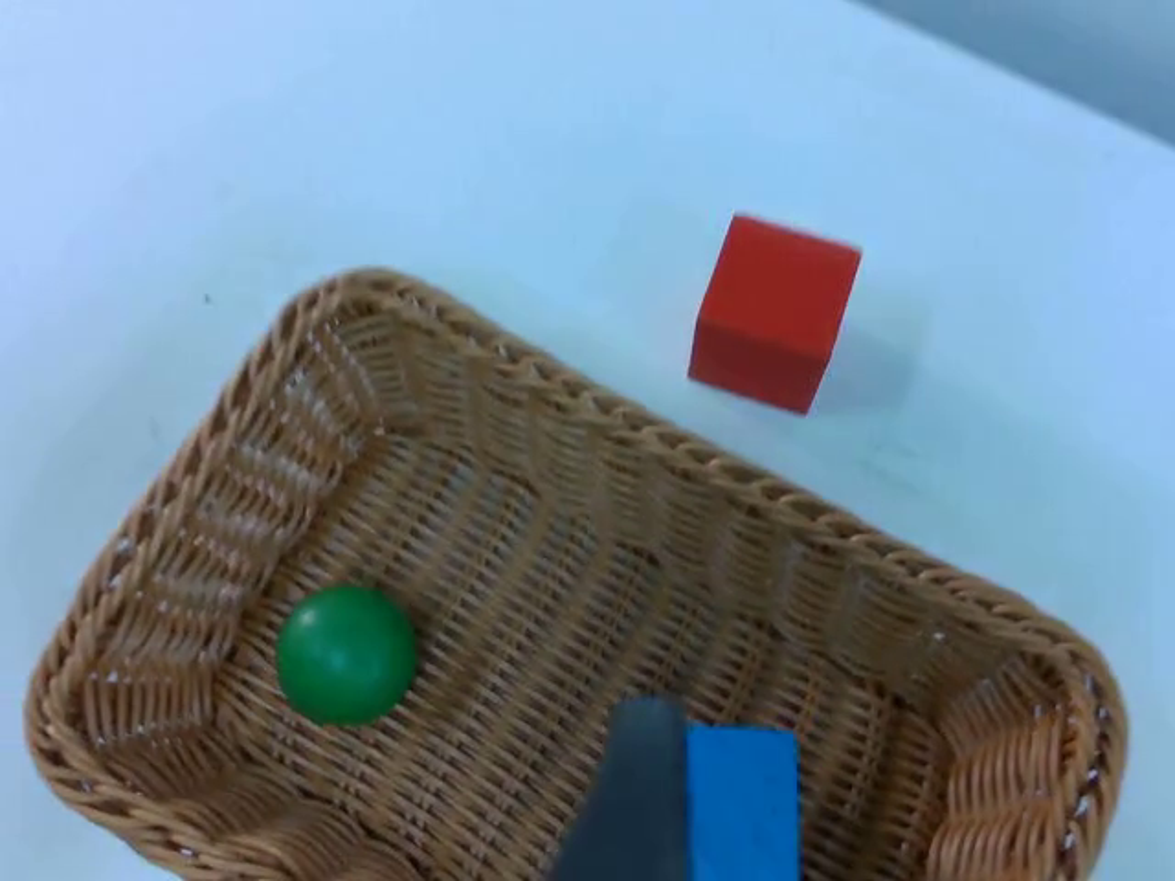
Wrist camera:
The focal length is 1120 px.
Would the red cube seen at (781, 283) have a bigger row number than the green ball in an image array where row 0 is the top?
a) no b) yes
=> a) no
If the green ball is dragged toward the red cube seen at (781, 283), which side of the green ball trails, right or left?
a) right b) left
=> b) left
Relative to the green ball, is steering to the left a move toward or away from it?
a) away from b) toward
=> b) toward
